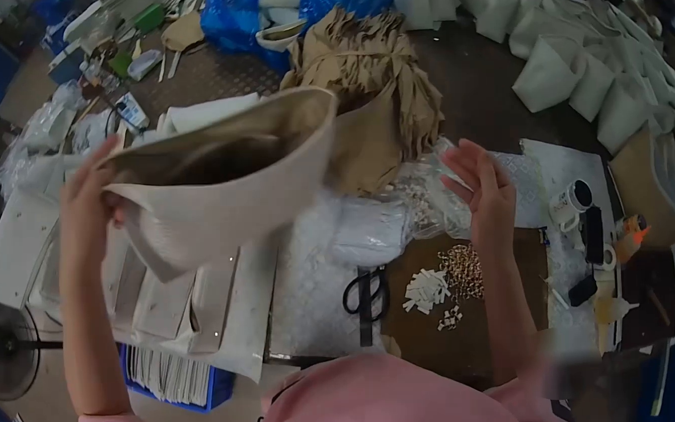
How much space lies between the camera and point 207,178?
16.08 inches

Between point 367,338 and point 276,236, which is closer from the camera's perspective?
point 367,338

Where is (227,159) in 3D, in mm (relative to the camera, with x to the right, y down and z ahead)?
(-149, -74, 407)

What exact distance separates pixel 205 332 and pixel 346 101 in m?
0.599

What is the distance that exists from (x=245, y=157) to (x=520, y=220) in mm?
733

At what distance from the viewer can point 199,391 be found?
1.053m

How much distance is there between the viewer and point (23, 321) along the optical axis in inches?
33.03

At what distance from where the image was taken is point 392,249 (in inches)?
27.00

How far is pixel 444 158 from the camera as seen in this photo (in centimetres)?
36.4

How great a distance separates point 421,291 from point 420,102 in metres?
0.418

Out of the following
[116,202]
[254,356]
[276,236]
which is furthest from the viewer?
[276,236]

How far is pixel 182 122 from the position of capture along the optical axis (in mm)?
694

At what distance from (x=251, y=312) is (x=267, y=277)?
0.304 feet

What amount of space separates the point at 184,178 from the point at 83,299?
207mm

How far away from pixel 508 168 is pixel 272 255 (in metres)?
0.700

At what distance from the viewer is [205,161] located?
38.4 centimetres

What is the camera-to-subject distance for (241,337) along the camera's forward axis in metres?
0.656

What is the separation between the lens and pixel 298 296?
2.283ft

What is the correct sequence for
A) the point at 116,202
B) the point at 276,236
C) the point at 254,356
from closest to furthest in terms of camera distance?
the point at 116,202
the point at 254,356
the point at 276,236

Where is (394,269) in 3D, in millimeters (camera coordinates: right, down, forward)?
(133, 131, 705)

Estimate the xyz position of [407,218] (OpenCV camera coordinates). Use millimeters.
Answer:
(166, 15, 723)

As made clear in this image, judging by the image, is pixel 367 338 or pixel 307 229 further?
pixel 307 229
